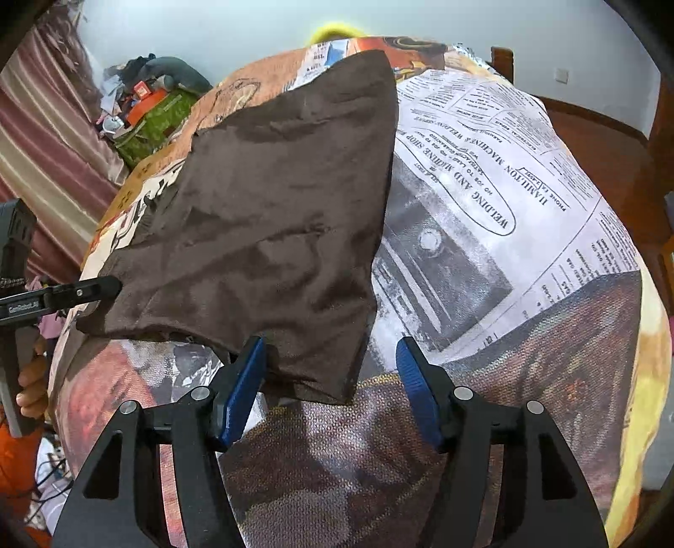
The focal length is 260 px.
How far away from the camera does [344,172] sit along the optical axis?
159 mm

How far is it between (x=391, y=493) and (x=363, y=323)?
0.08 m

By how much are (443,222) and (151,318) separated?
18.2 cm

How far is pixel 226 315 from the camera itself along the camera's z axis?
133 mm

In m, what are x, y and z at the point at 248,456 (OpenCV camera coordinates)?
(-0.037, 0.082, 0.099)

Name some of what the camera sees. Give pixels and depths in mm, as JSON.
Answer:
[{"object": "bed", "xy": [527, 236], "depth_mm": 101}]

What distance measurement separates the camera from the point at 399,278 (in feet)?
0.42

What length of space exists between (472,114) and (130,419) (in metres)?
0.25

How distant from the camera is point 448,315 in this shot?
0.368 ft

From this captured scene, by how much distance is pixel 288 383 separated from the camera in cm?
11.7

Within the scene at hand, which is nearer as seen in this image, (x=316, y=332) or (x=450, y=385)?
(x=450, y=385)

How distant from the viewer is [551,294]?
0.294ft

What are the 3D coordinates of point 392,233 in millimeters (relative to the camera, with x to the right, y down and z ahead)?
(35, -26, 139)

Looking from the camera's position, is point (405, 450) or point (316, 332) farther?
point (316, 332)

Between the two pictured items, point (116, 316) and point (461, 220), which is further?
point (116, 316)

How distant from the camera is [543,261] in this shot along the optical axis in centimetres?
9.4

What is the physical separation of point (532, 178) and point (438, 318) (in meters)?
0.10

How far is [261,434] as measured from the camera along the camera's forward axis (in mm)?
106
